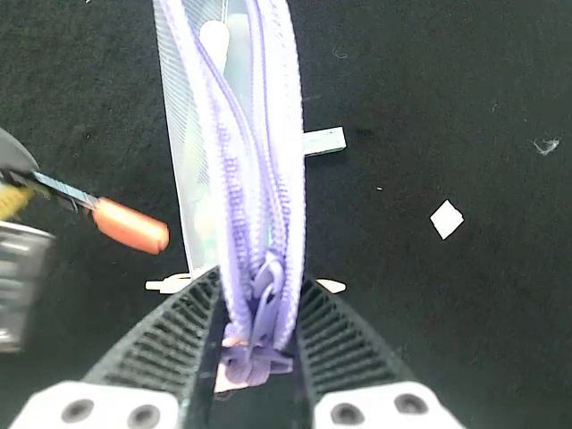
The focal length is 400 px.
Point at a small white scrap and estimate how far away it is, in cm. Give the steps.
Pixel: (448, 218)
Edge pixels: (436, 228), (456, 209)
Size in pixels = √((456 − 436)² + (228 − 209)²) = 28 px
Real size ≈ 2.2 cm
Distance = focal length × real size / size in pixels = 400 × 2.2 / 28 = 31.4 cm
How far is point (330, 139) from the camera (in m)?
0.301
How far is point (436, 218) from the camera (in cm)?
31.6
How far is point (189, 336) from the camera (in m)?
0.096
